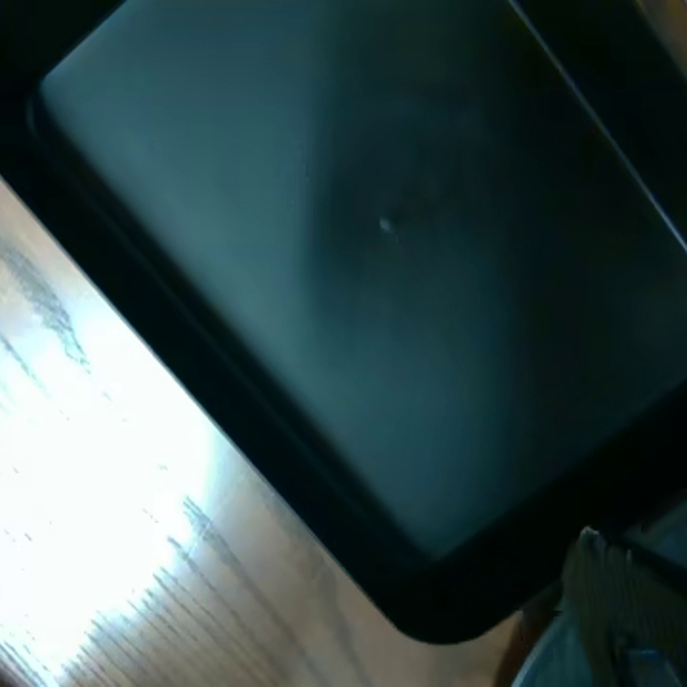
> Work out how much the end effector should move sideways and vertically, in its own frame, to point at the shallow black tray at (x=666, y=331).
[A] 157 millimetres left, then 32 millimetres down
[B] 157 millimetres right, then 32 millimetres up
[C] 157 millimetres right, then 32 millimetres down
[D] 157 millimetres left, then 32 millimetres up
C
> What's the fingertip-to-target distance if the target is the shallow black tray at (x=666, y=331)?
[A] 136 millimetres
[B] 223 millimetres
B
